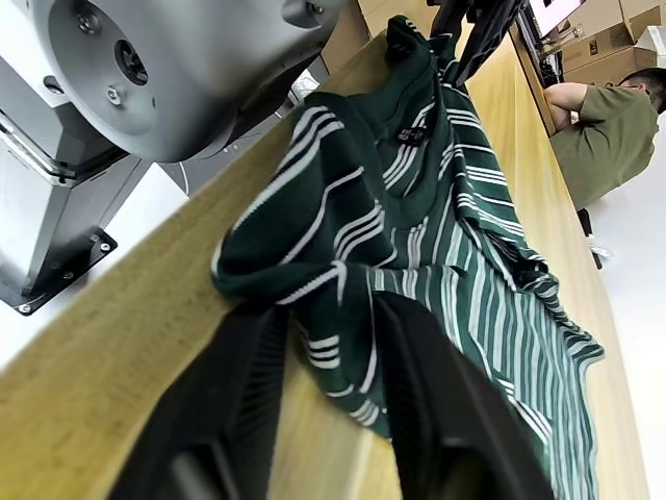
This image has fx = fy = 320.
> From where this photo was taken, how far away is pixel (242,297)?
Close to 87 mm.
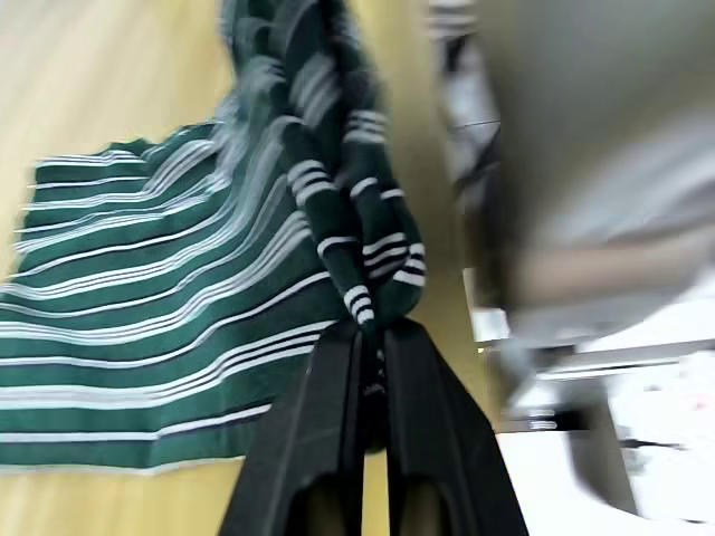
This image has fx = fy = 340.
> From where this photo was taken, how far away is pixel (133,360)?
Close to 167 mm.
